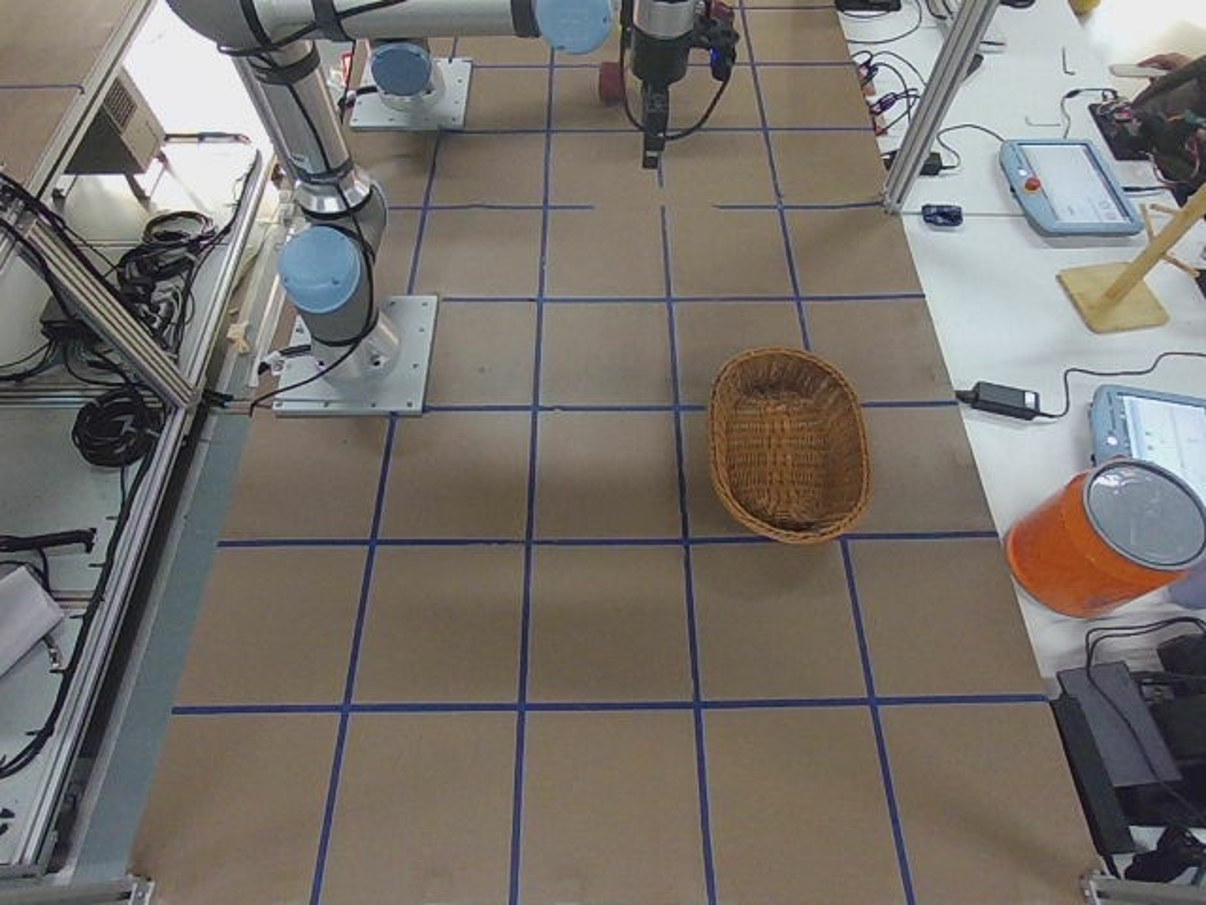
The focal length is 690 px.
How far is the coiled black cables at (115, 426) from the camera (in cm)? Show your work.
Endpoints: (97, 462), (133, 390)
Physical size ≈ 21.4 cm
Size in the image = √((133 − 97)² + (462 − 390)²) = 80 px
Distance from the camera = focal length × physical size ÷ size in the image = 690 × 21.4 ÷ 80 = 184.6 cm
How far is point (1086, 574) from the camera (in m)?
0.96
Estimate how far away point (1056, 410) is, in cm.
126.2
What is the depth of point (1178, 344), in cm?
134.0
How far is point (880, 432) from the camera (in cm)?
115.4
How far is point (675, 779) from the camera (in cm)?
90.0
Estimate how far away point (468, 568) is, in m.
1.05
